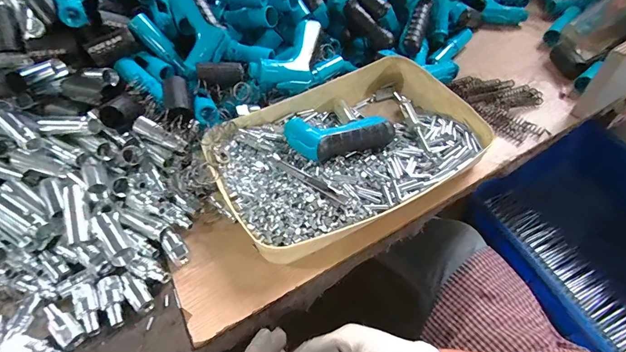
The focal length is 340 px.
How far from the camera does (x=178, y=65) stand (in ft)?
1.733

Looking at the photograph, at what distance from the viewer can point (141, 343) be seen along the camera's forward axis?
0.340 m

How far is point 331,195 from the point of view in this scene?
1.222 feet

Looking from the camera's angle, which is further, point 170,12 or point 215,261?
point 170,12

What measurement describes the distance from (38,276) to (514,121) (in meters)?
0.634

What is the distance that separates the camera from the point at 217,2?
1.796 feet

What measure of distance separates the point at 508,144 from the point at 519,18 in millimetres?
354

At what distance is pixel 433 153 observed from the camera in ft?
1.395

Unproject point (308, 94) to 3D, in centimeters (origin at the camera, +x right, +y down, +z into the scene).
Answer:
(-0.6, -12.3, 51.3)

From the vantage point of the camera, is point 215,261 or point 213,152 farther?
point 213,152

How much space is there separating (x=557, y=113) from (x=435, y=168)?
0.843ft

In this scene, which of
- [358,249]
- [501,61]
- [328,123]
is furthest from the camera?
[501,61]

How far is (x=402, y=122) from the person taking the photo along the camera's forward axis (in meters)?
0.495

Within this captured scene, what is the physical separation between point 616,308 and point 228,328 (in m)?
0.650

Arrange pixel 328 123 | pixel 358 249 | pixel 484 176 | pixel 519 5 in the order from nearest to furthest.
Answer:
pixel 358 249, pixel 484 176, pixel 328 123, pixel 519 5

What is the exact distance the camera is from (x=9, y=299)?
368mm

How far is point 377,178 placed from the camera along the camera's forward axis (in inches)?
15.68

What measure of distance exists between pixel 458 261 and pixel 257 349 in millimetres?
349

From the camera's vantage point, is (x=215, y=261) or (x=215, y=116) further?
(x=215, y=116)

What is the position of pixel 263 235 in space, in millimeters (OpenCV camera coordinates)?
(-50, 62, 354)

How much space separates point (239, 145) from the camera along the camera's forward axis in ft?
1.508

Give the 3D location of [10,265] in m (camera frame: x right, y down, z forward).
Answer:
(-0.336, 0.100, 0.400)

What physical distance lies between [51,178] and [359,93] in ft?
1.441
